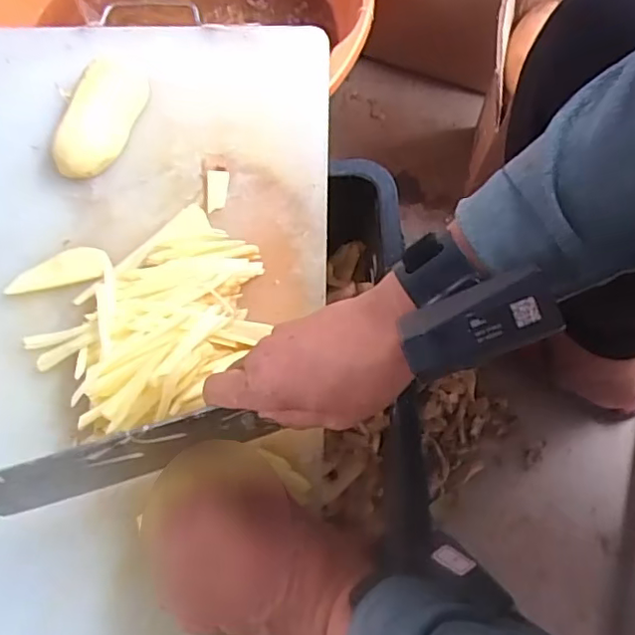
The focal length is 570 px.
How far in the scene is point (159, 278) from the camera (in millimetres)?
441

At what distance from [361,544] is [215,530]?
0.215 meters

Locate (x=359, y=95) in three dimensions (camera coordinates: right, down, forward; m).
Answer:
(0.062, -0.328, 0.847)

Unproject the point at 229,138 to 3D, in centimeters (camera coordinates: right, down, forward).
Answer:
(-7.7, -15.6, 50.0)

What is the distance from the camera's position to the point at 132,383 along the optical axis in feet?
1.316

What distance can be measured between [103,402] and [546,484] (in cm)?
50.0

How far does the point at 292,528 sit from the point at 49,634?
0.594 feet

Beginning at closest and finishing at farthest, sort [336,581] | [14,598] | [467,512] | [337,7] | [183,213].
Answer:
[336,581], [14,598], [183,213], [467,512], [337,7]

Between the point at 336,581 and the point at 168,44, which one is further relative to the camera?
the point at 168,44

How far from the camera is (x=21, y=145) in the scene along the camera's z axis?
0.521 m

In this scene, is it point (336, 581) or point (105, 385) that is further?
point (105, 385)

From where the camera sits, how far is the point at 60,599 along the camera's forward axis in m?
0.390

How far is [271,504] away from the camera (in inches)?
14.68

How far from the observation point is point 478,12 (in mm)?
712

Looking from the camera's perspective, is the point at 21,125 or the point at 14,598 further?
the point at 21,125

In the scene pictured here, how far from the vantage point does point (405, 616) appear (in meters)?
0.281

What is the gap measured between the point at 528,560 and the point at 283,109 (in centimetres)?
53.0

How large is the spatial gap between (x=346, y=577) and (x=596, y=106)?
28.8cm

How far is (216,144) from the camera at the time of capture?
0.496 meters

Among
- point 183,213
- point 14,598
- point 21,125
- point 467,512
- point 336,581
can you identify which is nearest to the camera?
point 336,581

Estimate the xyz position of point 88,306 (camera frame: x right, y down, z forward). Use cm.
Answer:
(-18.2, -0.9, 45.5)

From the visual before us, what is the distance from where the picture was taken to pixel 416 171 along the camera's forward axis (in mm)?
798

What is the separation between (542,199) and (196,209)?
0.957ft
